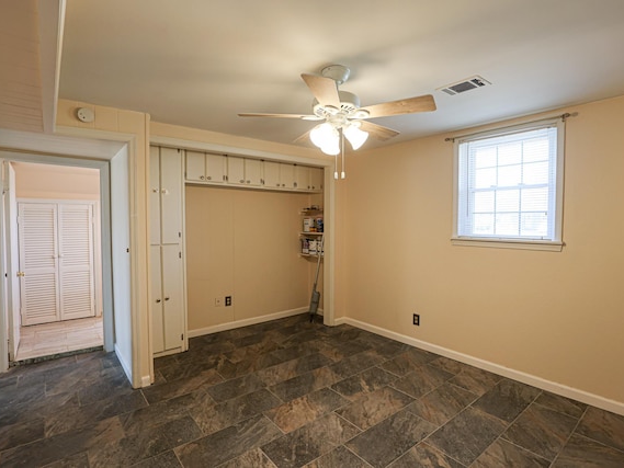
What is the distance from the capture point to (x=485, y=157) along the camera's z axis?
3143 mm

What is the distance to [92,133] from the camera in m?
2.67

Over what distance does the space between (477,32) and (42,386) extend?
4152 mm

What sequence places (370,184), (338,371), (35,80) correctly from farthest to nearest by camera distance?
1. (370,184)
2. (338,371)
3. (35,80)

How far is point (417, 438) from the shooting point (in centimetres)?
217

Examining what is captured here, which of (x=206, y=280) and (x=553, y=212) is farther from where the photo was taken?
(x=206, y=280)

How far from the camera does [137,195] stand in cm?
281

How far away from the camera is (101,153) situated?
324 centimetres

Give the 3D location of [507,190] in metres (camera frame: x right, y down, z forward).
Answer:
(1.78, -0.40, 2.96)

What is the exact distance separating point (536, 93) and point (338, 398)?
9.03ft

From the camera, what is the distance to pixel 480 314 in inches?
125

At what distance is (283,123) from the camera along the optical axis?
3133 millimetres

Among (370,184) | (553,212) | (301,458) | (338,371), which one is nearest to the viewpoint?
(301,458)

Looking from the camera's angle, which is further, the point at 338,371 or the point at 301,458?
the point at 338,371

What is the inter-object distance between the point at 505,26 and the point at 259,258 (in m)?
3.81

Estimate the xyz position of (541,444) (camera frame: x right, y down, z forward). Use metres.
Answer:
(1.47, 1.35, 2.07)

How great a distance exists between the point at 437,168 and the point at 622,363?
2207 millimetres

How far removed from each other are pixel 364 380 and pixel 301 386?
0.57 meters

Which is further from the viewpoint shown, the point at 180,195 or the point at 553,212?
the point at 180,195

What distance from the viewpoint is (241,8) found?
1463mm

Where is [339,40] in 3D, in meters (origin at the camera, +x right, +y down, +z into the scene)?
(0.14, -0.99, 1.70)

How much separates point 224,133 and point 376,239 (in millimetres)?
2161

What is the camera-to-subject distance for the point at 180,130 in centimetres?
332
